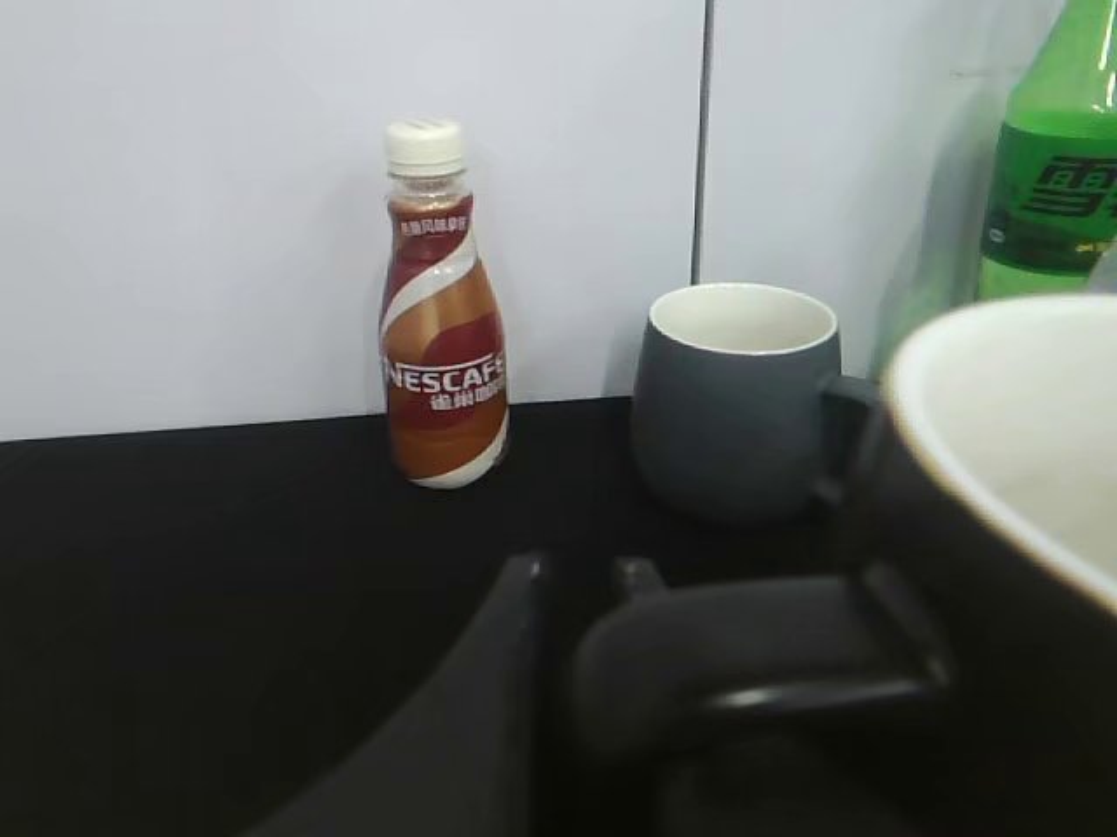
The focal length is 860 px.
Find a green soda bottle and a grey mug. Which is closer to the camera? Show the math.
Green soda bottle: pixel (1053, 196), depth ≈ 36.8 cm
Grey mug: pixel (742, 384), depth ≈ 33.2 cm
Comparison: 33.2 < 36.8
Answer: grey mug
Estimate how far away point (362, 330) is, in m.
0.440
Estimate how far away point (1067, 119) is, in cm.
36.1
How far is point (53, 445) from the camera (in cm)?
43.5
